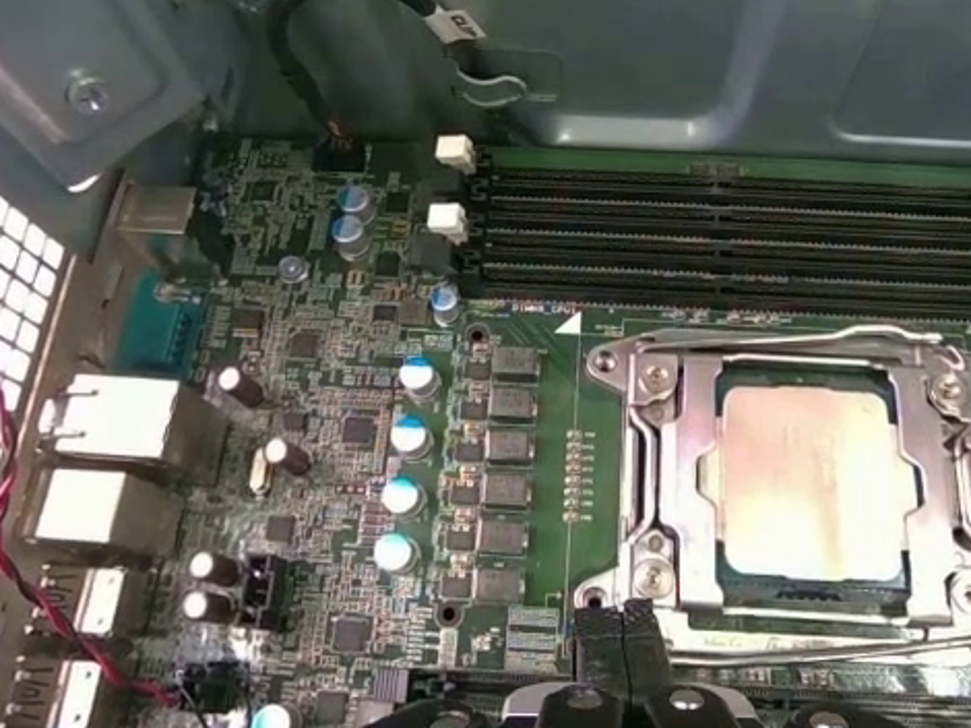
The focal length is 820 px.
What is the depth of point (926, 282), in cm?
20.9
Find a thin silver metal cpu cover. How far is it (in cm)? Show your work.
Pixel: (806, 495)
Edges: (703, 482), (914, 482)
Size in the image = 914 - 703 = 211 px
Real size ~ 4.8 cm
Distance = focal length * real size / size in the image = 820 * 4.8 / 211 = 18.7 cm
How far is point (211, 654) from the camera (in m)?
0.177
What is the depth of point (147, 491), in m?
0.172
